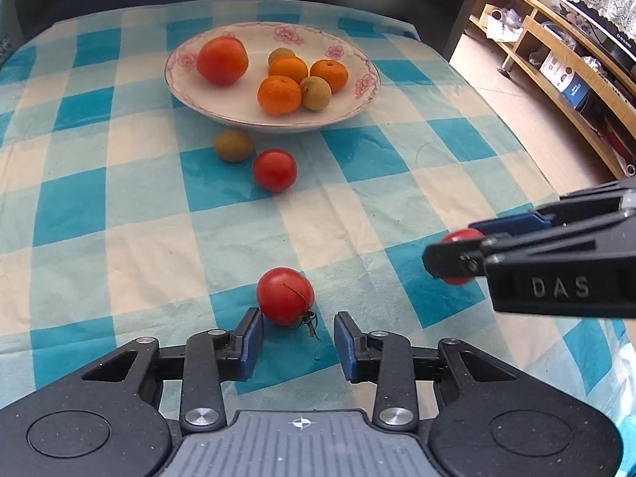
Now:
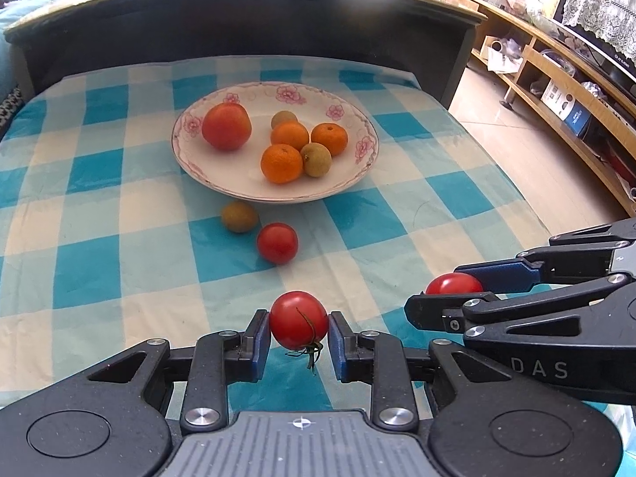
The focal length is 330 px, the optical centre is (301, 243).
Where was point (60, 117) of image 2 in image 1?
[49, 62]
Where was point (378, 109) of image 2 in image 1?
[378, 55]
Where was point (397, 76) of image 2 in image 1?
[398, 27]
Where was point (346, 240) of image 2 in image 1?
[346, 173]
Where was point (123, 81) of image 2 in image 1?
[115, 25]
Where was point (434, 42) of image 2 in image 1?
out of view
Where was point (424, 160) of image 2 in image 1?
[425, 104]
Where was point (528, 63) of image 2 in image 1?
[528, 33]
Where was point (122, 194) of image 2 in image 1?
[111, 129]
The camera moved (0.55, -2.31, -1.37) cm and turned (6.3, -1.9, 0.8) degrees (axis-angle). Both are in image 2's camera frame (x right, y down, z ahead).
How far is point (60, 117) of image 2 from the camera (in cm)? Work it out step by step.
Match in image 1: (49, 62)
Lens distortion: too large to triangulate
Estimated depth ~ 29.1 cm
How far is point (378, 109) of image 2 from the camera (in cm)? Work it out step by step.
Match in image 1: (378, 55)
Lens distortion: too large to triangulate
Estimated depth ~ 37.5 cm
